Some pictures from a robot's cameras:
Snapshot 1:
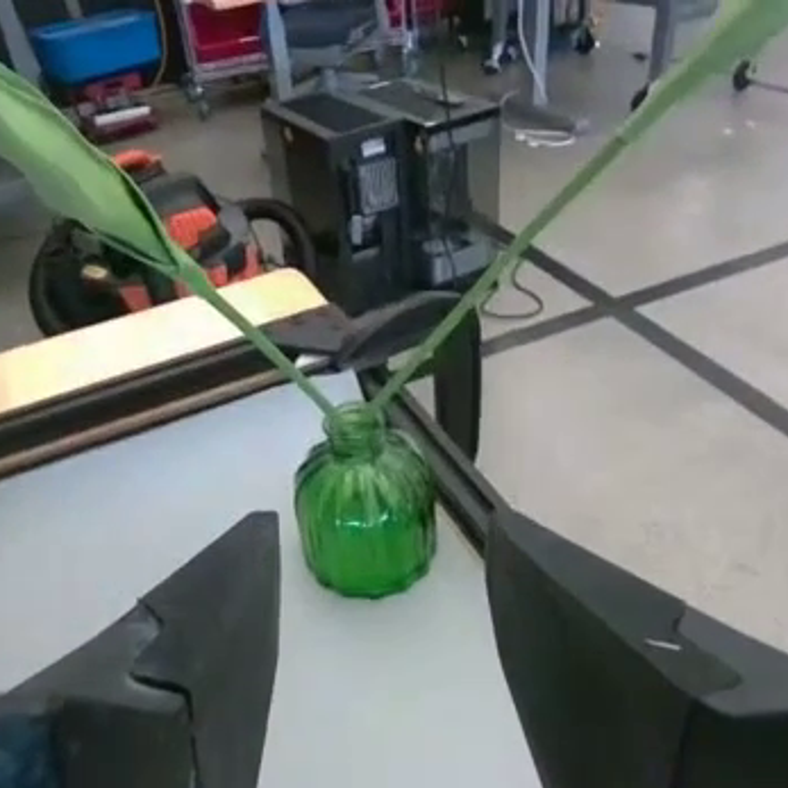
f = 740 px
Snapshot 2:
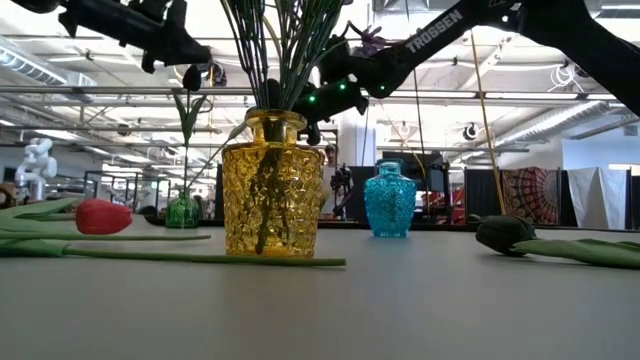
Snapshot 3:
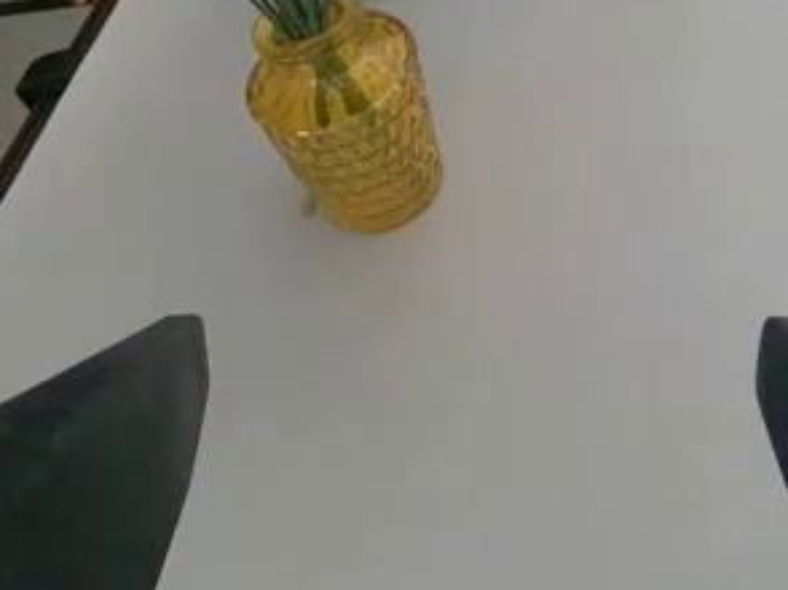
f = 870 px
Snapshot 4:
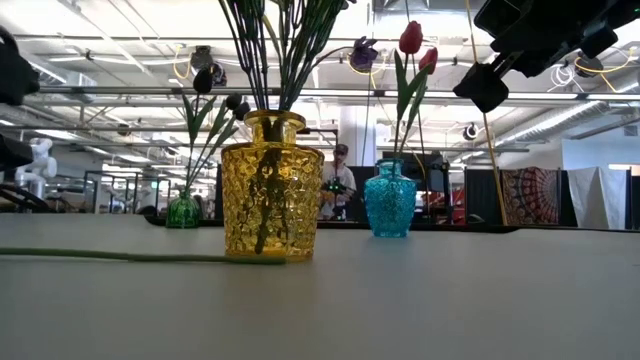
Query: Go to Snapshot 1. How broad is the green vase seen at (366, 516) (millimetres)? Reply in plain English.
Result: I'd estimate 63 mm.
